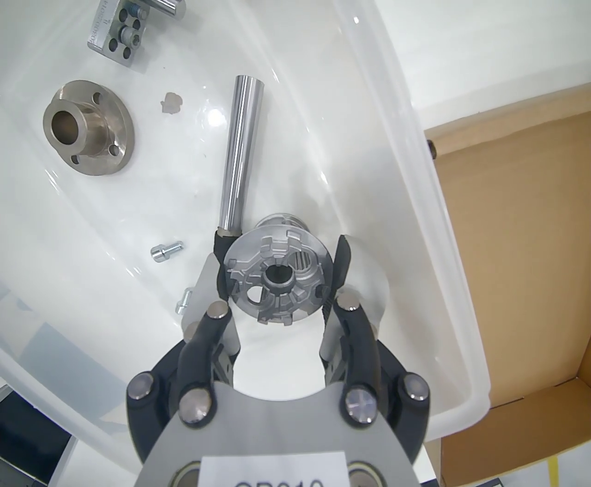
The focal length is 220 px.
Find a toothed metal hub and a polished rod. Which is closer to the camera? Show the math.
Toothed metal hub: pixel (277, 272), depth ≈ 11.3 cm
Polished rod: pixel (240, 152), depth ≈ 13.8 cm
Comparison: 11.3 < 13.8
Closer: toothed metal hub
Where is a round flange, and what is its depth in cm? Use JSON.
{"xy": [88, 134], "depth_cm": 12.4}
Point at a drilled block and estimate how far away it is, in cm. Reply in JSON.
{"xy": [117, 32], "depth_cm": 10.7}
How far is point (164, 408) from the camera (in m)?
0.069
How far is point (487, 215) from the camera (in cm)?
15.2
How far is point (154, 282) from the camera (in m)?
0.186
